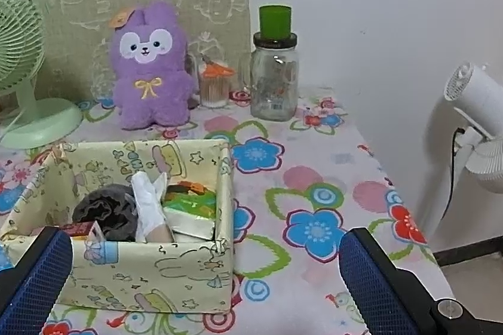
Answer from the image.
Should the camera pan right to bring the purple plush toy to the centre of the shot?
no
Is the pixel column number of the purple plush toy higher than that of the image's centre column?
no
